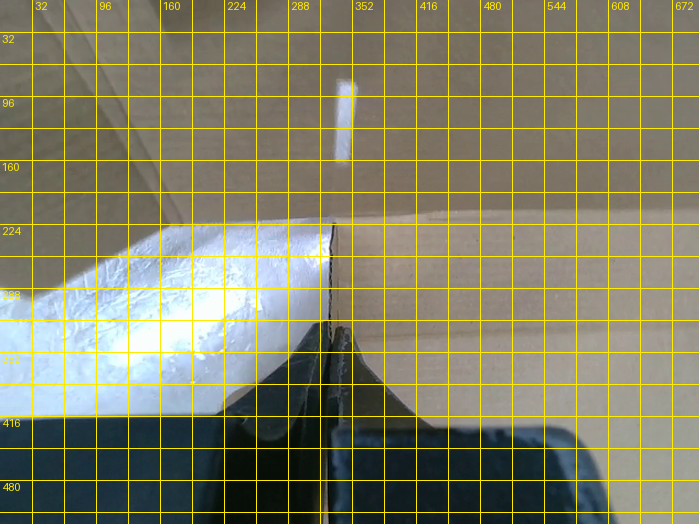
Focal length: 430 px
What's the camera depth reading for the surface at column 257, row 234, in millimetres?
Approximately 175 mm
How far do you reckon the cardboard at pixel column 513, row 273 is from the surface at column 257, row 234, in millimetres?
Approximately 107 mm
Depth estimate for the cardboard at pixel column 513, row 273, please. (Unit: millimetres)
Approximately 175 mm
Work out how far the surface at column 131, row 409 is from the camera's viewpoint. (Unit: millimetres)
Approximately 167 mm
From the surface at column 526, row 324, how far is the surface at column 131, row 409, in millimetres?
Approximately 164 mm
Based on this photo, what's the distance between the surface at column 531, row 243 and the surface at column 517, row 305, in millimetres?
Approximately 26 mm
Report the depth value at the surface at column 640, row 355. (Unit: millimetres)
Approximately 179 mm
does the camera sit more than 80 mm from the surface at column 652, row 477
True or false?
True
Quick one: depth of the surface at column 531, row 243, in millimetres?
Approximately 174 mm
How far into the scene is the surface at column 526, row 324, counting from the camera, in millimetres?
Approximately 177 mm
